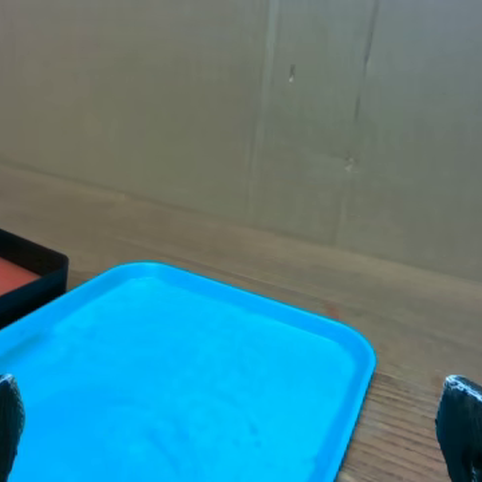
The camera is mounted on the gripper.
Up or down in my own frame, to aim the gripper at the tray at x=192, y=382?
Down.

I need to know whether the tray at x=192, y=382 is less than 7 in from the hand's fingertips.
No.

